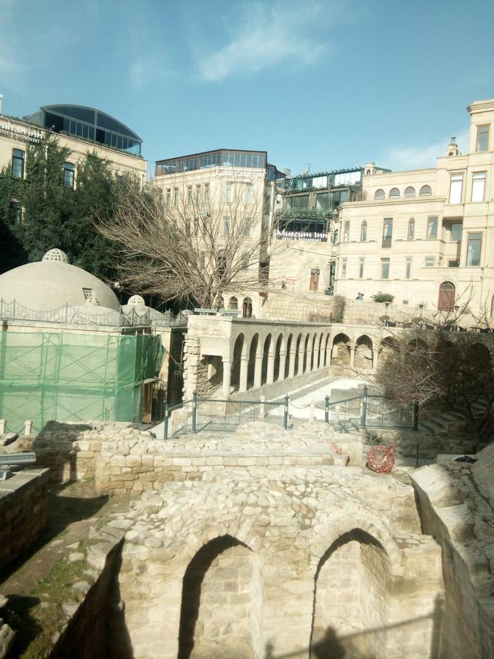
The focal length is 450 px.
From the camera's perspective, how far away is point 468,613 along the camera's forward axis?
7074 mm

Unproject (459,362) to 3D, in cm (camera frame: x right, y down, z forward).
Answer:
(660, 101, 1409)

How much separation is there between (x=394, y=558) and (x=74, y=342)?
11639mm

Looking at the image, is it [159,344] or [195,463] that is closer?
[195,463]

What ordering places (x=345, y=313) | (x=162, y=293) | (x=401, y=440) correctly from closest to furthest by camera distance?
(x=401, y=440), (x=162, y=293), (x=345, y=313)

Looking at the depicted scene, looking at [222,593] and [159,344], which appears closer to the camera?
[222,593]

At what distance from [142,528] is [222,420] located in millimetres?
6150

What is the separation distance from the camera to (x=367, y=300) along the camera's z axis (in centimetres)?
3381

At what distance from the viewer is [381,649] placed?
8375 millimetres

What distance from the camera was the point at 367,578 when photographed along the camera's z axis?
8.91 metres

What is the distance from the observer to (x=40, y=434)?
36.0 feet

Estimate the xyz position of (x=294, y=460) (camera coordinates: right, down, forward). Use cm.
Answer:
(107, 295, 1016)

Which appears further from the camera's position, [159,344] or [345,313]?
[345,313]

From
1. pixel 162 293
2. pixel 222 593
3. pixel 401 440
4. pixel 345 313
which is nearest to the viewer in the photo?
pixel 222 593

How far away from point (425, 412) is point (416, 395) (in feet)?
13.4

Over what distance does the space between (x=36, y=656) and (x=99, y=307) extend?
13769 millimetres

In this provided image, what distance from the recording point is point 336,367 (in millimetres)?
31141

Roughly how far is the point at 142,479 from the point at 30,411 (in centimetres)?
647

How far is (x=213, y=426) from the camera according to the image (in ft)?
42.5

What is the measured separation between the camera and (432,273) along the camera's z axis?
31.7m

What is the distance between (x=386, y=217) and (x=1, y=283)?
26.2 metres

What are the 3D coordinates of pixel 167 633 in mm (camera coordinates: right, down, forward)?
(-1305, 5022, 7484)

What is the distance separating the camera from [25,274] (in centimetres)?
1953
